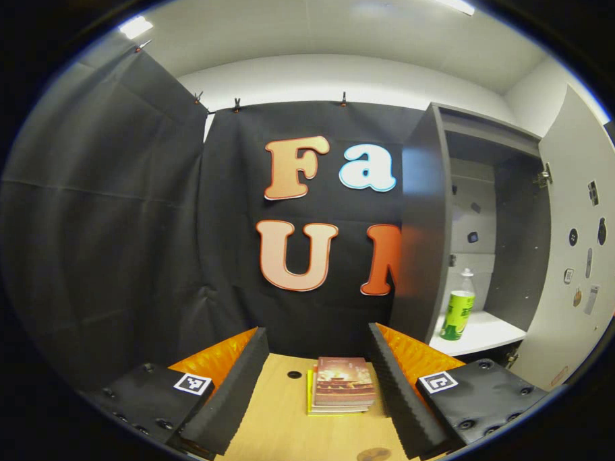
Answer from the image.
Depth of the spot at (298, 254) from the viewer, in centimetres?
85.6 centimetres

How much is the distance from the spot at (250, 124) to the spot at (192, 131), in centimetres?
30.3 centimetres

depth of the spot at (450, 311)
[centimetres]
39.5 centimetres

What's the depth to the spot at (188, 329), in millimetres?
698 millimetres

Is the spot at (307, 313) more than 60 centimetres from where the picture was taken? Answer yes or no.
yes

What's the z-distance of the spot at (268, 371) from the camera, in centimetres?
68.4 centimetres

